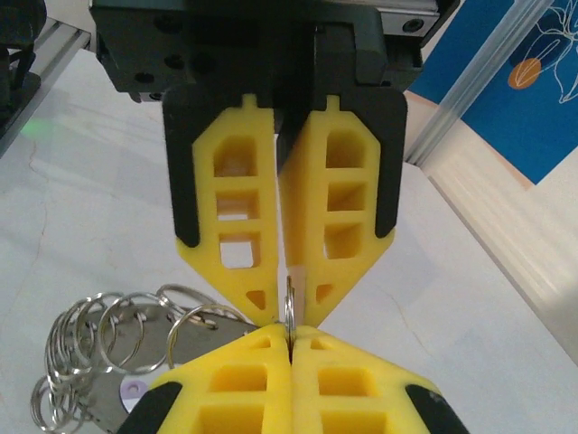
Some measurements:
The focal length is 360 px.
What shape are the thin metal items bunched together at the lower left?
They are round, open loops.
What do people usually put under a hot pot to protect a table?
A trivet or heatproof mat
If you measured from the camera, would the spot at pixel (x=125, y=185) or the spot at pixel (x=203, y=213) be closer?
spot at pixel (x=203, y=213)
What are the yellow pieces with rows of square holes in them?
They are the fingers of grippers, with their tips meeting around a small metal item.
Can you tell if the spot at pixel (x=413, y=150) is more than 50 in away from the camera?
No
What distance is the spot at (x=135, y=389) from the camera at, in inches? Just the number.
8.5
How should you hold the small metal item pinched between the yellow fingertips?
Keep a steady, gentle grip on it, because it is thin and could slip out or bend.
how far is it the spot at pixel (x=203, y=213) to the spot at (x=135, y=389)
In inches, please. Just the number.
7.1
